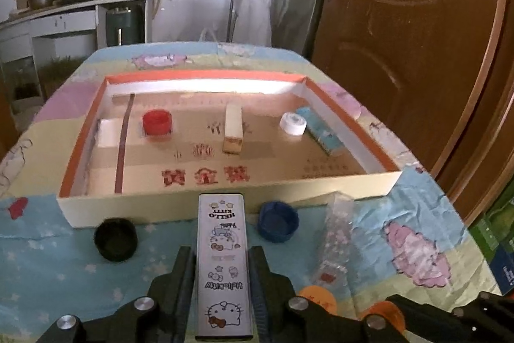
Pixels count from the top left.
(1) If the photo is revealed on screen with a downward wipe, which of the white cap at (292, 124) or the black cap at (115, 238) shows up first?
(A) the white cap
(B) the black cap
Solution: (A)
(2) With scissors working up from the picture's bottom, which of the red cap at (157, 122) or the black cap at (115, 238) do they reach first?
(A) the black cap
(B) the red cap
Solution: (A)
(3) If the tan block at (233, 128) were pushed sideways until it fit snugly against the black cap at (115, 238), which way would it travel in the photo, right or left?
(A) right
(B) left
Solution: (B)
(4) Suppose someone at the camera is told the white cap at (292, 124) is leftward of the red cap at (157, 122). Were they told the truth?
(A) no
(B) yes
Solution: (A)
